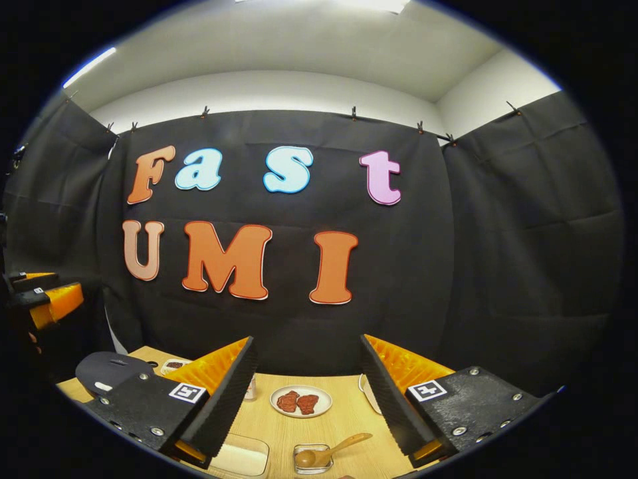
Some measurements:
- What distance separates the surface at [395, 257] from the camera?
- 83.7 centimetres.
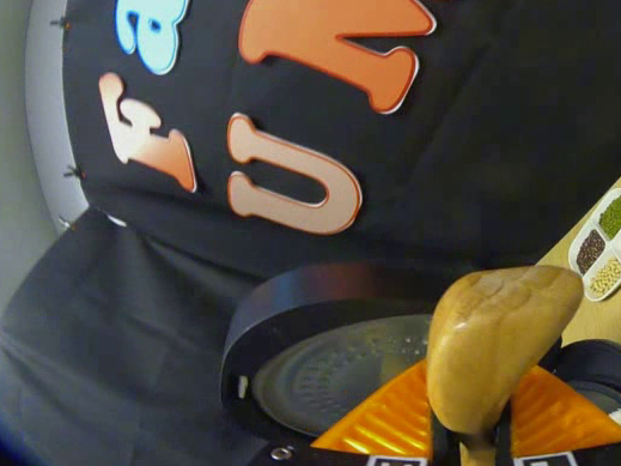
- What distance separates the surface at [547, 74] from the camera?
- 41.3 centimetres.
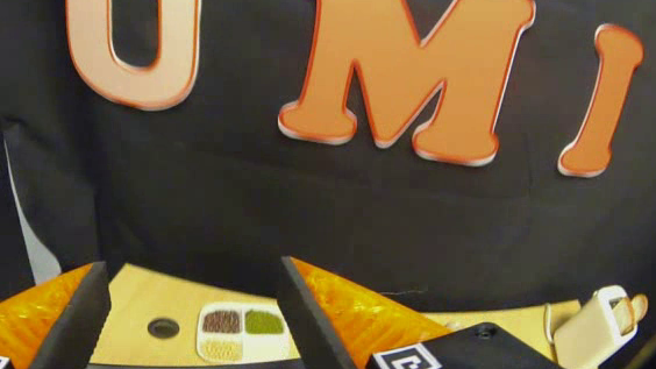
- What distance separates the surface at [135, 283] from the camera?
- 64.9 centimetres.
